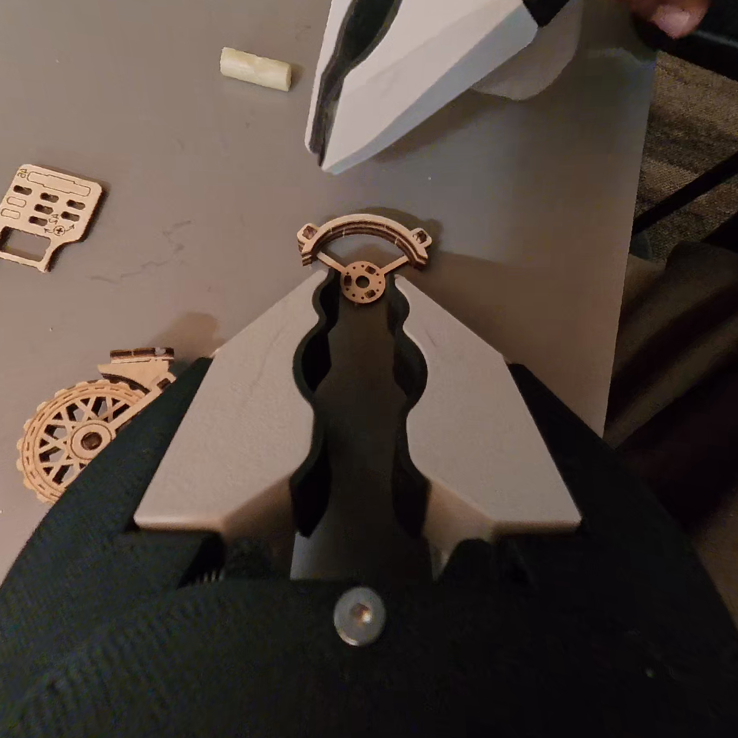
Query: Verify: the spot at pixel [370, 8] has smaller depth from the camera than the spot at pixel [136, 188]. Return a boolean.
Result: true
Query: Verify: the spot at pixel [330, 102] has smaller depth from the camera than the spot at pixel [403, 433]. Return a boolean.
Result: false
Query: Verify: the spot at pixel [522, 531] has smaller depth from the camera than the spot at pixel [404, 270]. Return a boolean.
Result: true
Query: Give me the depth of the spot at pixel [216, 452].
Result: I'd estimate 76 mm.
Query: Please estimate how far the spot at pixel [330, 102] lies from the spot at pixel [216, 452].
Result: About 95 mm.
